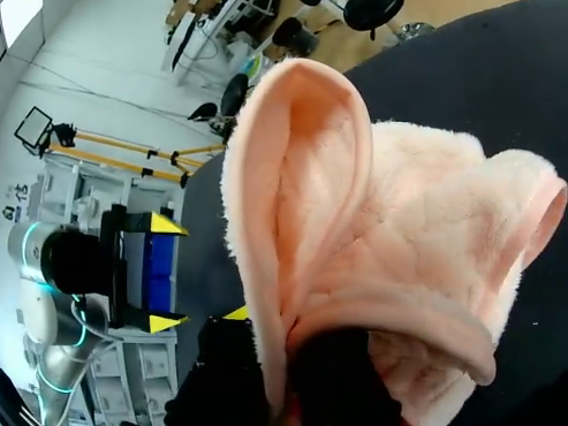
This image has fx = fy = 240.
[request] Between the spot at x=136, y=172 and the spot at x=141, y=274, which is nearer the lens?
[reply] the spot at x=141, y=274
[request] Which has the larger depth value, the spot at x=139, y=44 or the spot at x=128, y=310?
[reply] the spot at x=139, y=44
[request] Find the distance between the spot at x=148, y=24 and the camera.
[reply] 179 centimetres
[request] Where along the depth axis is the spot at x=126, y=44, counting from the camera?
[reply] 167 centimetres
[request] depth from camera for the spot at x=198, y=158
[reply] 218 centimetres
